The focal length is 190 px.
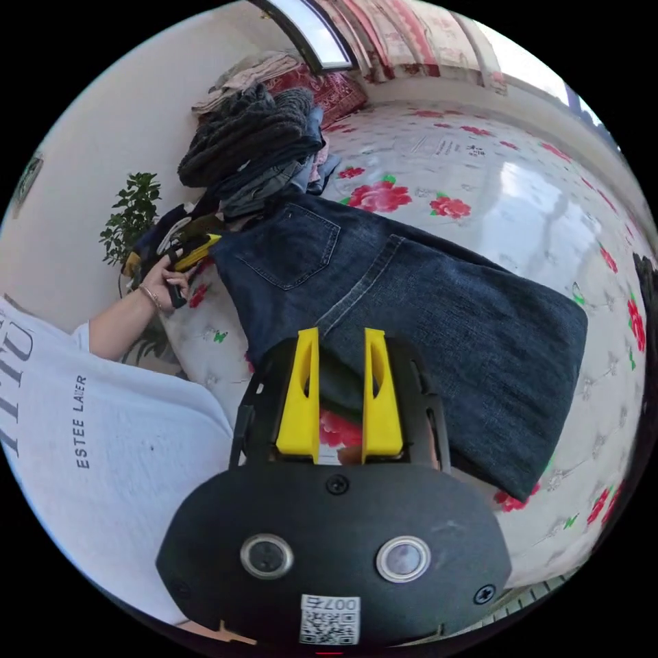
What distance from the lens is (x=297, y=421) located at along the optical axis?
6.7cm

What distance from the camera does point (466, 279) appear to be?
20.0cm

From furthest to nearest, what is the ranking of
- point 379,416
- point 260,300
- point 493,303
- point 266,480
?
point 260,300 → point 493,303 → point 379,416 → point 266,480

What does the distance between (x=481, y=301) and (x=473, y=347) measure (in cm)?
5.9

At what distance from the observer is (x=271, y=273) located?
29.3 centimetres

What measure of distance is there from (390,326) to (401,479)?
7.14 inches

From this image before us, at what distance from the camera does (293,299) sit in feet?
0.863

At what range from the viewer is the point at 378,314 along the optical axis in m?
0.220

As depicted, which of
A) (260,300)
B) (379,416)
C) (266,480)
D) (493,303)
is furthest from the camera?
(260,300)

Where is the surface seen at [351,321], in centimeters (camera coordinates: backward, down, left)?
(-22.7, -1.6, -2.6)

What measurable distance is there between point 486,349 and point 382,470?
20.1cm

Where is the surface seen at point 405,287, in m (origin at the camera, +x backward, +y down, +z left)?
(-0.221, -0.057, -0.092)

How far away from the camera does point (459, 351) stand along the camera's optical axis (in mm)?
178

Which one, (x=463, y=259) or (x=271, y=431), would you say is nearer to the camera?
(x=271, y=431)

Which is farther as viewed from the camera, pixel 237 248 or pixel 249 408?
pixel 237 248

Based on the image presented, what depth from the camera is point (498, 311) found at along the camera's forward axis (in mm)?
175

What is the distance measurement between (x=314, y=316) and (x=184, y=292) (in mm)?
341

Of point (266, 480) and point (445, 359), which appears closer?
point (266, 480)

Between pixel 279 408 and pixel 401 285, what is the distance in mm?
207

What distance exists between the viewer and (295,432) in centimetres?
6.4

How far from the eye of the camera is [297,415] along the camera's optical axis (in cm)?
6.9

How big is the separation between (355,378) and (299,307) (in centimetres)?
11.9

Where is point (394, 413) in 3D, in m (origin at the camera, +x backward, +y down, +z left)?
(-0.068, 0.031, -0.025)
